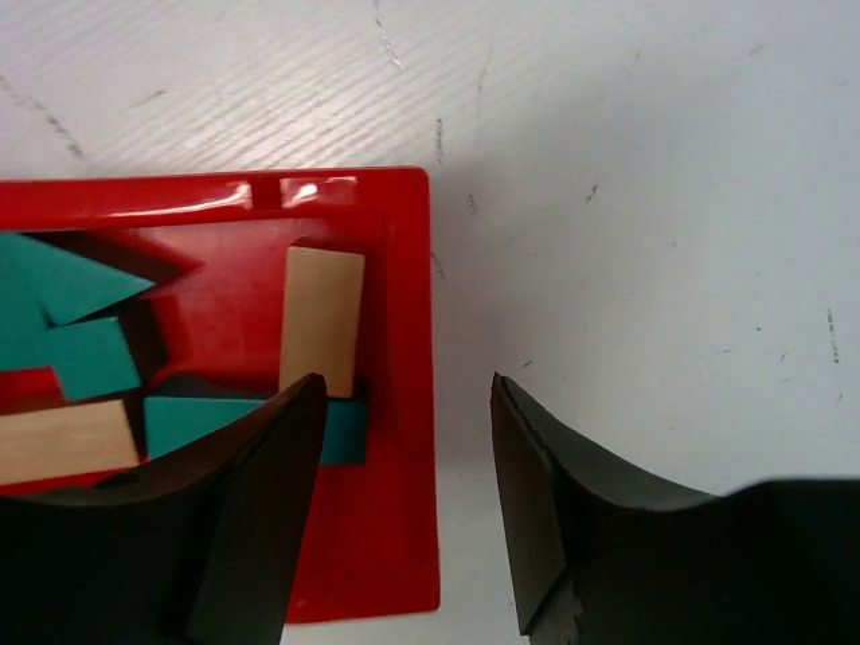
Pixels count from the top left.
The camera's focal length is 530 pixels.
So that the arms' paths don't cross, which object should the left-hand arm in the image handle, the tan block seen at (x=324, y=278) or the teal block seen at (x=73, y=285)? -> The teal block.
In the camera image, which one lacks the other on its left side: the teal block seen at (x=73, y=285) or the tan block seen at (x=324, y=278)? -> The teal block.
